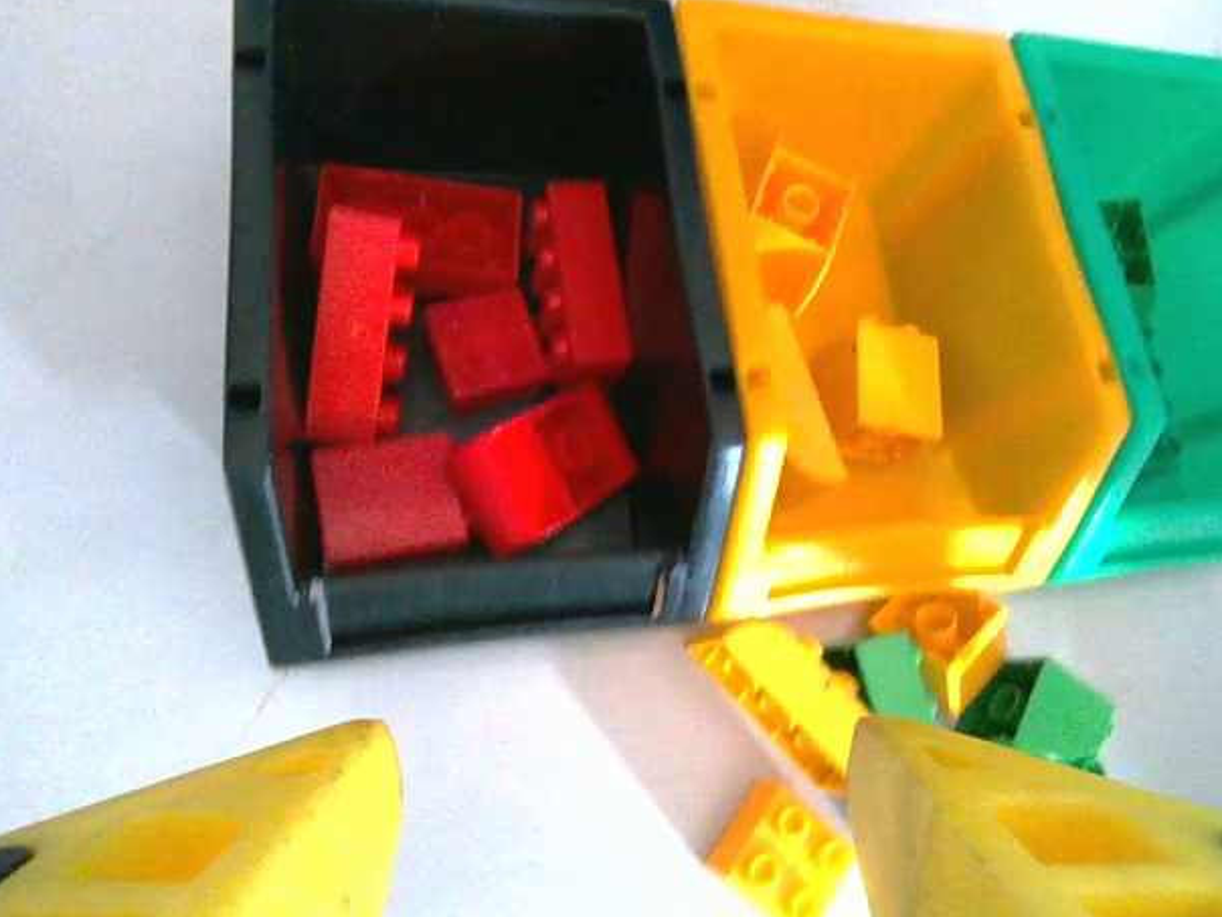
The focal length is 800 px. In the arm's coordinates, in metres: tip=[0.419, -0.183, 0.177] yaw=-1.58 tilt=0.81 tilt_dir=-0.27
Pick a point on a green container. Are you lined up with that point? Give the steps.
Green container: pixel (1150, 132)
Spot straight below the gripper: (484, 746)
Offset right in the image ≈ 0.244 m
Offset up in the image ≈ 0.226 m
Image right, in the arm's axes = (cos(yaw), sin(yaw)) = (cos(-1.58), sin(-1.58)) = (-0.009, -1.000)
Image up, in the arm's axes = (-sin(yaw), cos(yaw)) = (1.000, -0.009)
Move = offset right × image right + offset up × image up = 0.244 × (-0.009, -1.000) + 0.226 × (1.000, -0.009) = (0.224, -0.246) m
Target = tip + move = (0.419, -0.183) + (0.224, -0.246) = (0.643, -0.429) m
Length of the move = √(0.224² + (-0.246)²) = 0.333 m
Lined up (within 0.02 m)? 0.333 ≥ 0.02, so no
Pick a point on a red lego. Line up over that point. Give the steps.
Red lego: pixel (535, 474)
Spot straight below the gripper: (484, 746)
Offset right in the image ≈ 0.006 m
Offset up in the image ≈ 0.072 m
Image right, in the arm's axes = (cos(yaw), sin(yaw)) = (cos(-1.58), sin(-1.58)) = (-0.009, -1.000)
Image up, in the arm's axes = (-sin(yaw), cos(yaw)) = (1.000, -0.009)
Move = offset right × image right + offset up × image up = 0.006 × (-0.009, -1.000) + 0.072 × (1.000, -0.009) = (0.072, -0.007) m
Target = tip + move = (0.419, -0.183) + (0.072, -0.007) = (0.491, -0.190) m
Length of the move = √(0.072² + (-0.007)²) = 0.072 m
Lined up before the move (within 0.02 m)? 0.072 ≥ 0.02, so no
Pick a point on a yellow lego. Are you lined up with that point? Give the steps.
Yellow lego: pixel (777, 855)
Spot straight below the gripper: (484, 746)
Offset right in the image ≈ 0.083 m
Offset up in the image ≈ -0.030 m
Image right, in the arm's axes = (cos(yaw), sin(yaw)) = (cos(-1.58), sin(-1.58)) = (-0.009, -1.000)
Image up, in the arm's axes = (-sin(yaw), cos(yaw)) = (1.000, -0.009)
Move = offset right × image right + offset up × image up = 0.083 × (-0.009, -1.000) + (-0.030) × (1.000, -0.009) = (-0.031, -0.083) m
Target = tip + move = (0.419, -0.183) + (-0.031, -0.083) = (0.388, -0.266) m
Length of the move = √((-0.031)² + (-0.083)²) = 0.089 m
Lined up (within 0.02 m)? 0.089 ≥ 0.02, so no
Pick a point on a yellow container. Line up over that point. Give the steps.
Yellow container: pixel (953, 247)
Spot straight below the gripper: (484, 746)
Offset right in the image ≈ 0.154 m
Offset up in the image ≈ 0.168 m
Image right, in the arm's axes = (cos(yaw), sin(yaw)) = (cos(-1.58), sin(-1.58)) = (-0.009, -1.000)
Image up, in the arm's axes = (-sin(yaw), cos(yaw)) = (1.000, -0.009)
Move = offset right × image right + offset up × image up = 0.154 × (-0.009, -1.000) + 0.168 × (1.000, -0.009) = (0.167, -0.156) m
Target = tip + move = (0.419, -0.183) + (0.167, -0.156) = (0.586, -0.339) m
Length of the move = √(0.167² + (-0.156)²) = 0.229 m
Lined up before the move (within 0.02 m)? 0.229 ≥ 0.02, so no
